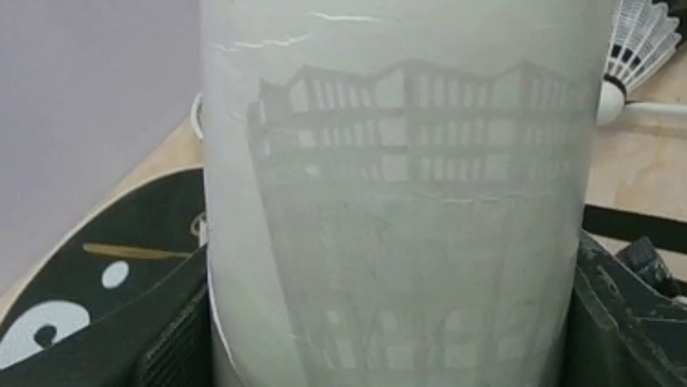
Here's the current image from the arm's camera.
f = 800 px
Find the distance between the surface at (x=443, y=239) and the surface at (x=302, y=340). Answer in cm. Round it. 2 cm
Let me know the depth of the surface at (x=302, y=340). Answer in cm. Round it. 9 cm
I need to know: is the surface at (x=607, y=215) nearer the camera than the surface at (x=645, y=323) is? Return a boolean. false
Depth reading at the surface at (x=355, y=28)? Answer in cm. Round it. 8 cm
